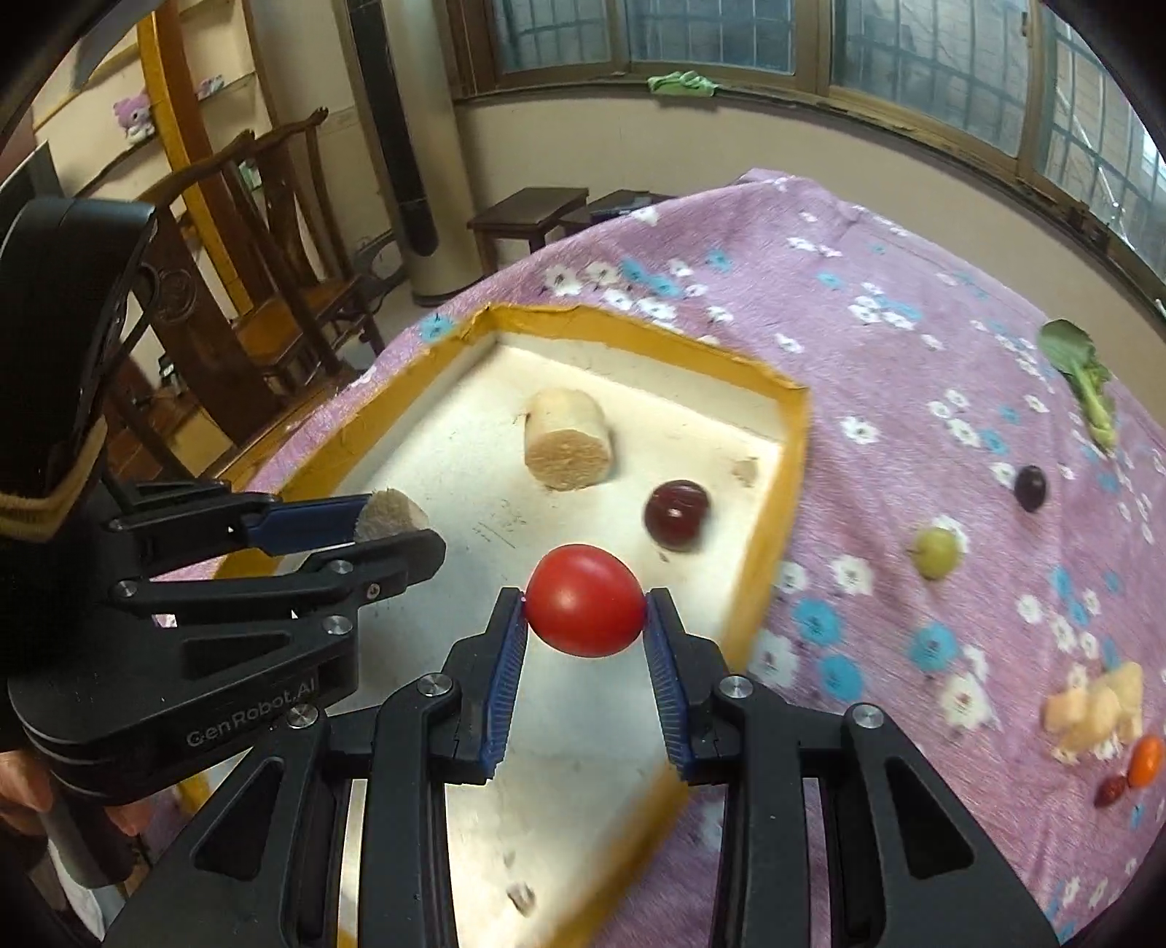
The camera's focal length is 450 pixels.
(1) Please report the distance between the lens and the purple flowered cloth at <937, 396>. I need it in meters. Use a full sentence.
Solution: The distance from the camera to the purple flowered cloth at <937, 396> is 0.229 meters.
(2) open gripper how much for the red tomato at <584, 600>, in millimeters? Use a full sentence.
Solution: The span of the red tomato at <584, 600> from edge to edge is 31 millimeters.
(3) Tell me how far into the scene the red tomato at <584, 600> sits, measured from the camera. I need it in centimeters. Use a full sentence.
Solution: Along the camera's viewing axis, the red tomato at <584, 600> is 10.6 centimeters out.
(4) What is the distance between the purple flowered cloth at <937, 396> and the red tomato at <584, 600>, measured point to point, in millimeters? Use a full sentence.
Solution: The segment joining the purple flowered cloth at <937, 396> and the red tomato at <584, 600> has a length of 287 millimeters.
